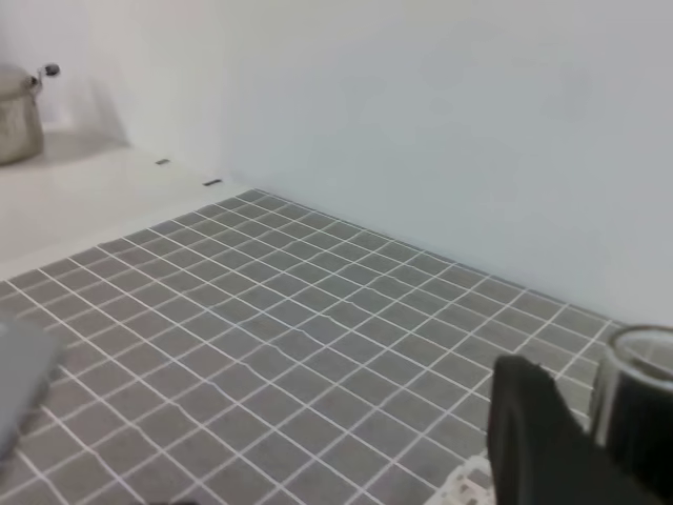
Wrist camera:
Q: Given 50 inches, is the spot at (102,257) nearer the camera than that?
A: yes
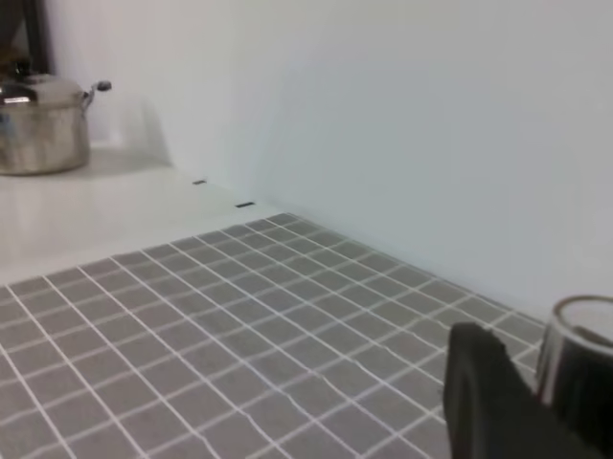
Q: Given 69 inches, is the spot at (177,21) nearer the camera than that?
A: yes
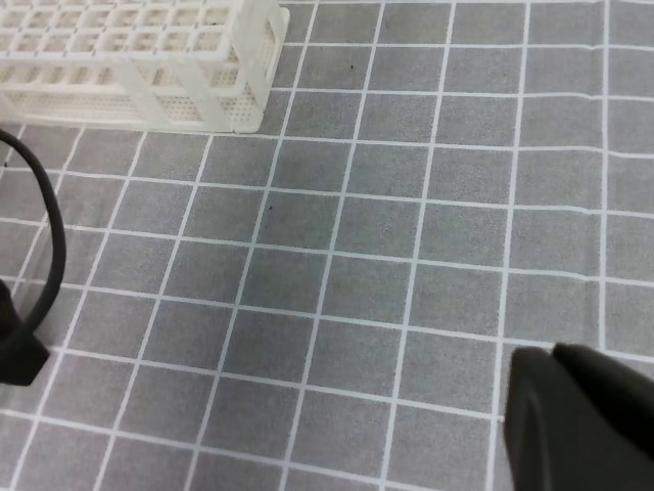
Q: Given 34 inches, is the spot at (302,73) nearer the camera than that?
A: yes
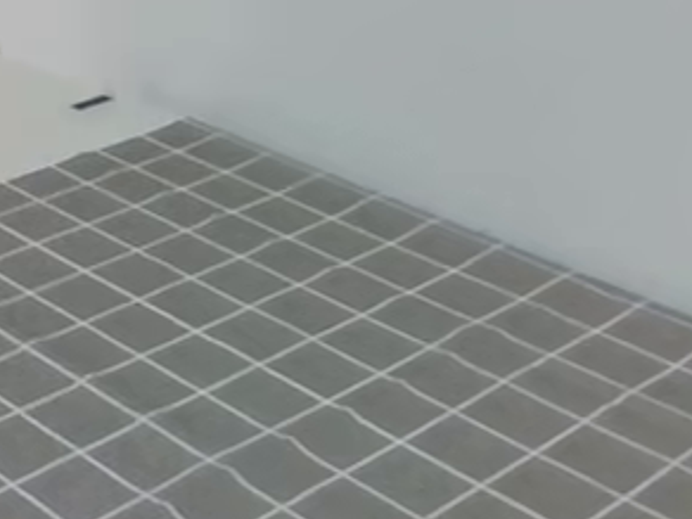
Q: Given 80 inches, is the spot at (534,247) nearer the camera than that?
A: yes
